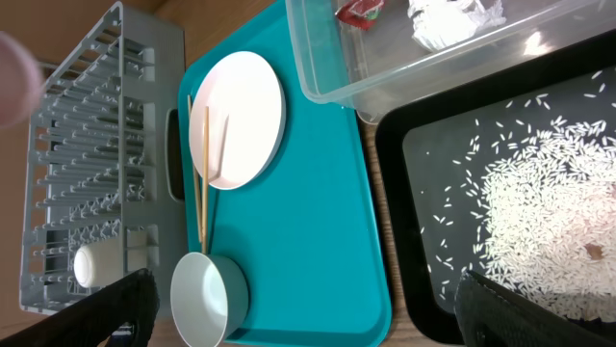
**Question:** What's the distance from my viewpoint to point (473, 237)? A rough figure will do.
**Answer:** approximately 26 cm

**Question:** What's the distance from my viewpoint to point (353, 29)? A rough figure will do.
**Answer:** approximately 33 cm

**Question:** What's the distance from my viewpoint to point (397, 74)? A rough figure will do.
**Answer:** approximately 20 cm

**Question:** What's the distance from my viewpoint to point (161, 313)? A rough figure will do.
**Answer:** approximately 45 cm

**Question:** What's the distance from my viewpoint to point (324, 120)? A rough figure will do.
**Answer:** approximately 35 cm

**Question:** What's the distance from my viewpoint to point (98, 235)? A rough figure will do.
**Answer:** approximately 65 cm

